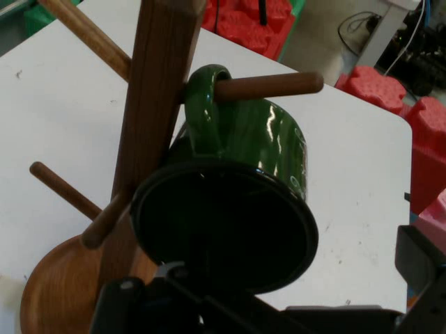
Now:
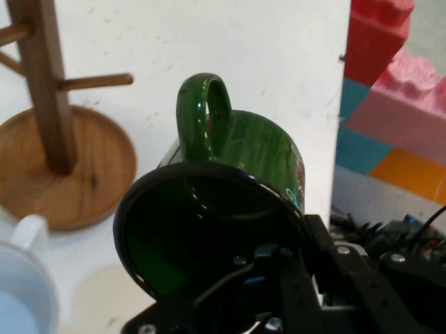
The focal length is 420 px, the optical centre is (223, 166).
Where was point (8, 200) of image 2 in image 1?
out of view
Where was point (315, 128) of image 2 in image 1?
[384, 276]
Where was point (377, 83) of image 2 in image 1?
[426, 211]
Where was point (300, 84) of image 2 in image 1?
[365, 222]
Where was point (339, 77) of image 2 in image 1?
[405, 217]
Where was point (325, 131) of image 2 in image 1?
[395, 281]
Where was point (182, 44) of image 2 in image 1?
hidden
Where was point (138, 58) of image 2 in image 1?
hidden
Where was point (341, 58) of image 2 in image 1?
[406, 198]
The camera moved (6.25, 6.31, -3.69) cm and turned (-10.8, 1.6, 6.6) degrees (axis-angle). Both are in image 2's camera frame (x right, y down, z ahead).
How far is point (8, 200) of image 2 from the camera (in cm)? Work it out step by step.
In image 1: out of view, so can't triangulate
Estimated depth ≈ 41.0 cm
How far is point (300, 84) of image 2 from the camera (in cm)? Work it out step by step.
In image 1: (365, 222)
Lens distortion: small
Without the rotation = (365, 222) rotated by (10.8, -1.6, -6.6) degrees = (352, 127)
Shift in x = 352 - 300 = 52 px
Pixels from centre = 352 - 223 = 129 px
Depth = (focal length · move right - pixels from centre · move ahead) / shift = (420 · 6.25 - 129 · (-3.69)) / 52 = (2625 - (-476.01)) / 52 = 3101.01 / 52 = 59.6 cm
